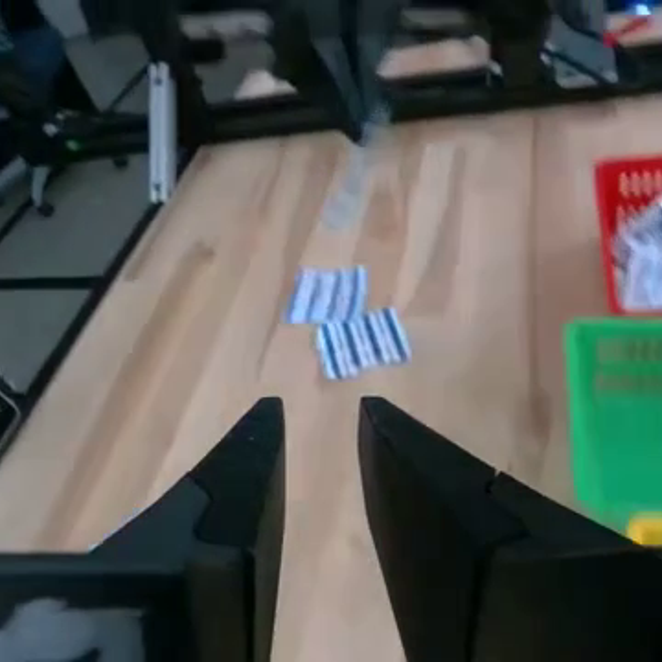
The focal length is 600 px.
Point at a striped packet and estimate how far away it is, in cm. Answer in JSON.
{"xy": [363, 342], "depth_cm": 43.5}
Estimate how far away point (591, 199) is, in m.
0.475
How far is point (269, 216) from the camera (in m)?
0.586
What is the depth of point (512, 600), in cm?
5.4
